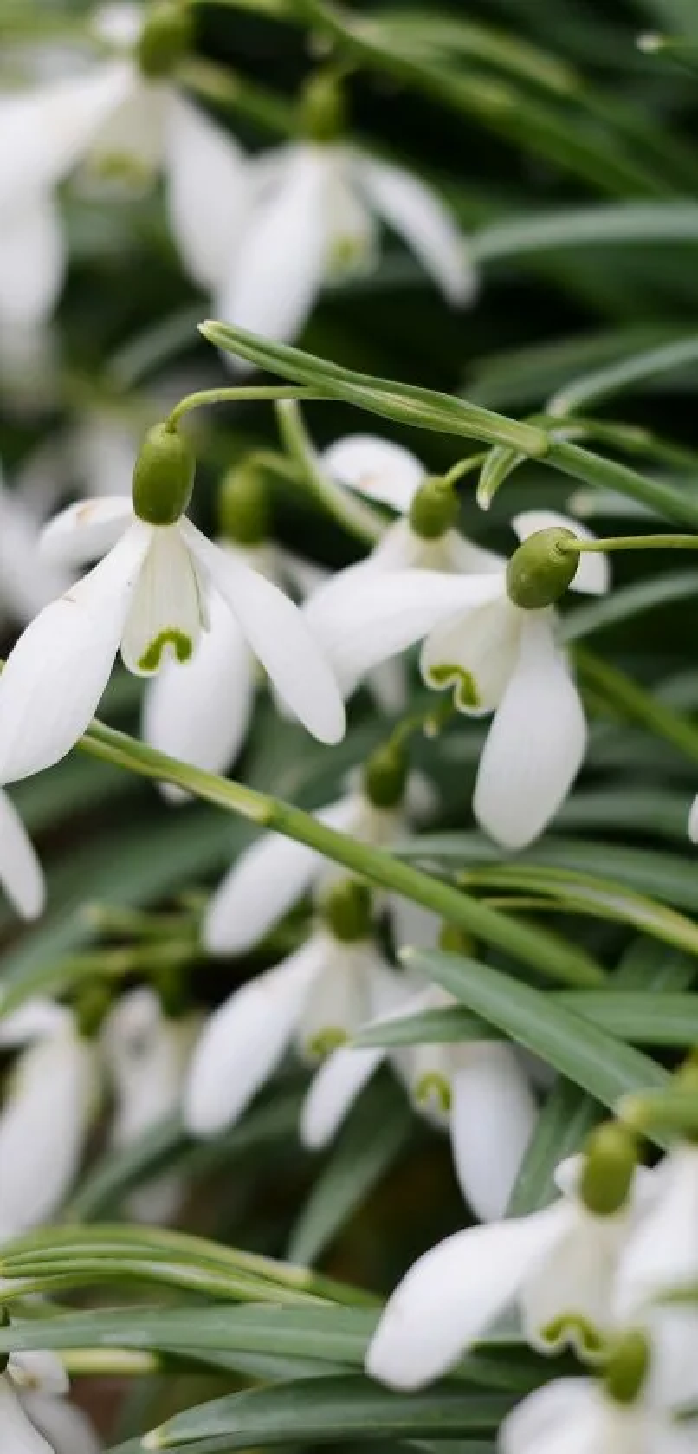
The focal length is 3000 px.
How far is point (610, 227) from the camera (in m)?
0.317
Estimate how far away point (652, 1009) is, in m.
0.258
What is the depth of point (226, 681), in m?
0.274
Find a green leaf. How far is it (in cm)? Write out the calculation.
Position in the image: (544, 1026)
Edge pixels: (409, 950), (659, 1085)
Size in pixels = √((659 − 409)² + (1085 − 950)²) = 284 px
Real size ≈ 2.4 cm
Distance = focal length × real size ÷ size in pixels = 3000 × 2.4 ÷ 284 = 25.4 cm
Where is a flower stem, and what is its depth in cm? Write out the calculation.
Position in the image: (355, 856)
Edge pixels: (90, 727), (600, 976)
Size in pixels = √((600 − 90)² + (976 − 727)²) = 568 px
Real size ≈ 4.9 cm
Distance = focal length × real size ÷ size in pixels = 3000 × 4.9 ÷ 568 = 25.9 cm
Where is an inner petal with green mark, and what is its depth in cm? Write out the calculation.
Position in the image: (163, 607)
Edge pixels: (151, 675), (177, 527)
Size in pixels = √((177 − 151)² + (675 − 527)²) = 150 px
Real size ≈ 1.2 cm
Distance = focal length × real size ÷ size in pixels = 3000 × 1.2 ÷ 150 = 24.0 cm
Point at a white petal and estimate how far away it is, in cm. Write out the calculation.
Position in the image: (530, 742)
Edge pixels: (511, 848), (546, 614)
Size in pixels = √((546 − 511)² + (848 − 614)²) = 237 px
Real size ≈ 2.0 cm
Distance = focal length × real size ÷ size in pixels = 3000 × 2.0 ÷ 237 = 25.3 cm
